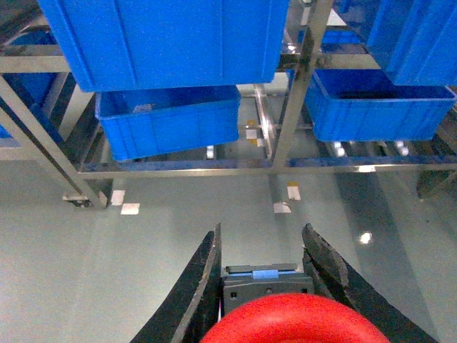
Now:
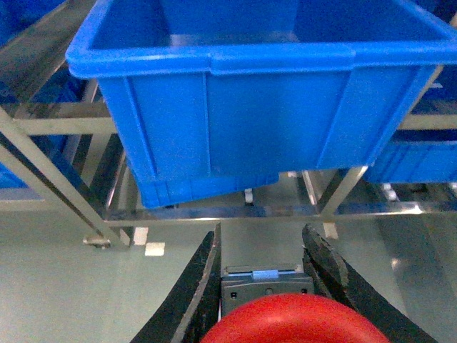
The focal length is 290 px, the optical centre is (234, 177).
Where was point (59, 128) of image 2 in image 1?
[26, 66]
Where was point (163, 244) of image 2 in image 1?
[138, 205]
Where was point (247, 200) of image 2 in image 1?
[208, 155]
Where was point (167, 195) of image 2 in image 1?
[135, 149]
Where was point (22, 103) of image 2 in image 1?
out of view
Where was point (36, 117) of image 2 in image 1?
[6, 55]
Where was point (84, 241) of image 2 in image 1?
[64, 197]
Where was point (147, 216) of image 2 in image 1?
[117, 169]
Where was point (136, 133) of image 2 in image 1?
[66, 38]
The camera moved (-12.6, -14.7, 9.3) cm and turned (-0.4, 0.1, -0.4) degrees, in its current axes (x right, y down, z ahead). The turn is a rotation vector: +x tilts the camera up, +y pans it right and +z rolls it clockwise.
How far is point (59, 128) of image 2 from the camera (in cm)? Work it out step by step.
Match in image 1: (26, 66)
Lens distortion: small
Without the rotation = (26, 66) rotated by (0.4, -0.1, 0.4) degrees = (25, 62)
Parallax in y = 62 - 128 = -66 px
Pixels from centre = 62 - 177 = -115 px
Depth = (focal length · move down - pixels from centre · move ahead) / parallax = (290 · (-14.7) - (-115) · 9.3) / (-66) = (-4263 - (-1069.5)) / (-66) = -3193.5 / (-66) = 48.4 cm
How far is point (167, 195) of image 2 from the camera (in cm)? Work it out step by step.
Match in image 1: (135, 149)
Lens distortion: small
Without the rotation = (135, 149) rotated by (0.4, -0.1, 0.4) degrees = (135, 146)
Parallax in y = 146 - 195 = -49 px
Pixels from centre = 146 - 177 = -31 px
Depth = (focal length · move down - pixels from centre · move ahead) / parallax = (290 · (-14.7) - (-31) · 9.3) / (-49) = (-4263 - (-288.3)) / (-49) = -3974.7 / (-49) = 81.1 cm
